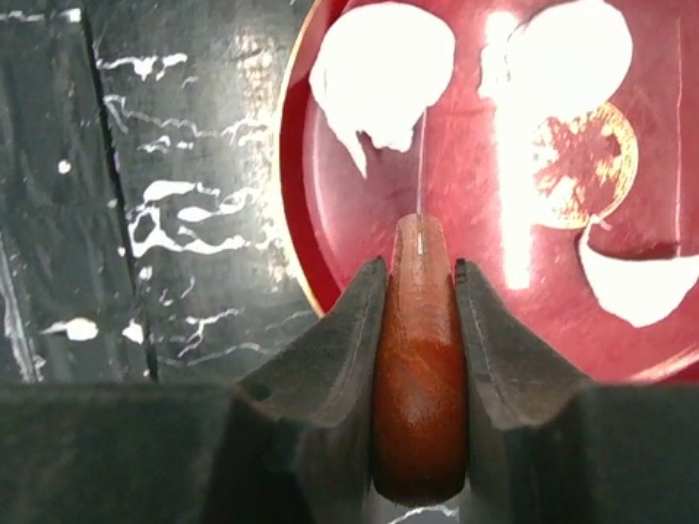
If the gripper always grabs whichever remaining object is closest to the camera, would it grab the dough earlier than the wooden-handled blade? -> no
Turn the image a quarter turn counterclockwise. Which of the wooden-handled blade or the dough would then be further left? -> the dough
